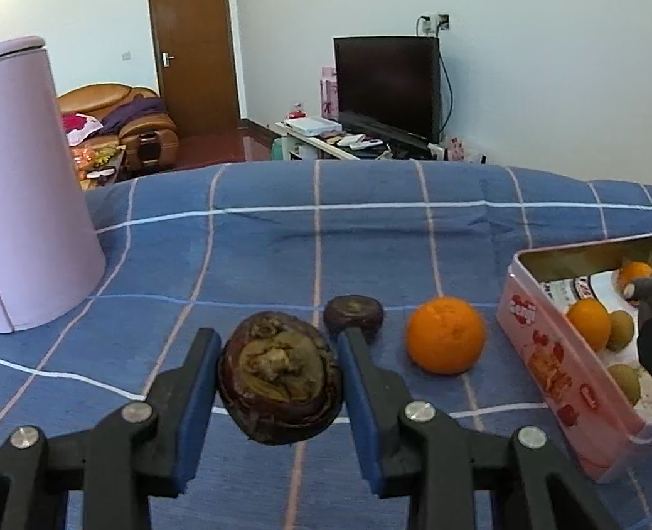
<question>Camera-to-surface at (554, 100) range? Roughly is fine.</question>
<answer>42 inches</answer>
<question>Depth of the surface at (28, 417) from the viewer? Roughly is fine.</question>
<answer>6 inches</answer>
<question>Which would the camera see as farther away: the surface at (257, 21) or the surface at (511, 296)?</question>
<answer>The surface at (257, 21)</answer>
<question>Is the camera more than 19 inches away from the surface at (519, 52)? Return a boolean.</question>
<answer>True</answer>
<question>What is the direct line distance between the surface at (554, 100) and the surface at (519, 52)? Roughly is fine.</question>
<answer>9 inches</answer>
<question>Please report the distance between the lens and the surface at (501, 357). Roughly is fine.</question>
<answer>9 inches</answer>
